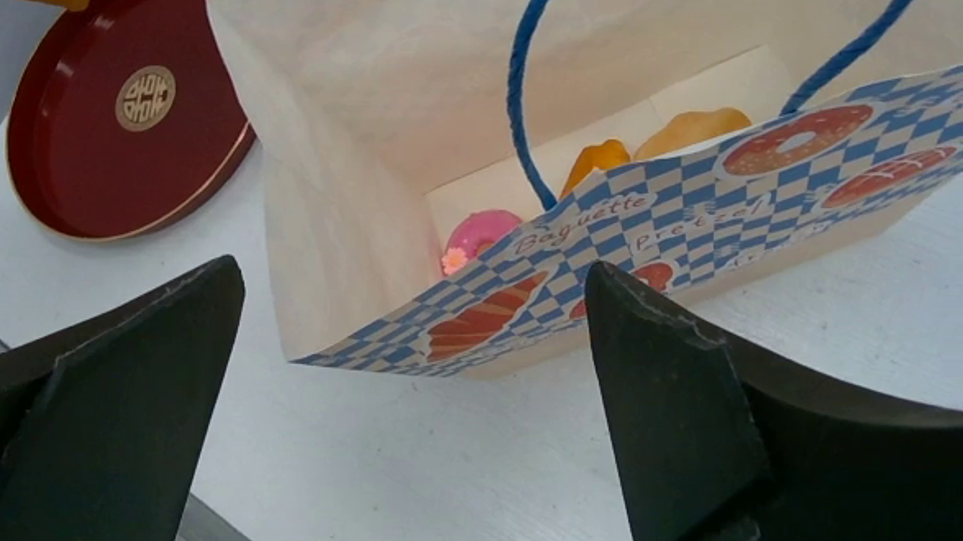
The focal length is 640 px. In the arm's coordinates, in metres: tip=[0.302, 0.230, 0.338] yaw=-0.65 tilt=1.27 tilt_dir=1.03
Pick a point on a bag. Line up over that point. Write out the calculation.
Bag: at (366, 46)
Spot straight below the gripper: (574, 389)
Offset right in the image ≈ -0.068 m
Offset up in the image ≈ 0.148 m
Image right, in the arm's axes = (cos(yaw), sin(yaw)) = (cos(-0.65), sin(-0.65)) = (0.796, -0.605)
Image up, in the arm's axes = (-sin(yaw), cos(yaw)) = (0.605, 0.796)
Move = offset right · image right + offset up · image up = -0.068 · (0.796, -0.605) + 0.148 · (0.605, 0.796) = (0.035, 0.159) m
New position = tip + move = (0.302, 0.230) + (0.035, 0.159) = (0.337, 0.389) m
Length of the move = √(0.035² + 0.159²) = 0.163 m
Lined up to begin with (within 0.02 m)? 0.163 ≥ 0.02, so no
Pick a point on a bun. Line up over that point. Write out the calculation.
Bun: at (691, 128)
Spot straight below the gripper: (574, 389)
Offset right in the image ≈ 0.092 m
Offset up in the image ≈ 0.162 m
Image right, in the arm's axes = (cos(yaw), sin(yaw)) = (cos(-0.65), sin(-0.65)) = (0.796, -0.605)
Image up, in the arm's axes = (-sin(yaw), cos(yaw)) = (0.605, 0.796)
Move = offset right · image right + offset up · image up = 0.092 · (0.796, -0.605) + 0.162 · (0.605, 0.796) = (0.171, 0.073) m
New position = tip + move = (0.302, 0.230) + (0.171, 0.073) = (0.473, 0.303) m
Length of the move = √(0.171² + 0.073²) = 0.186 m
Lined up to begin with (within 0.02 m)? 0.186 ≥ 0.02, so no
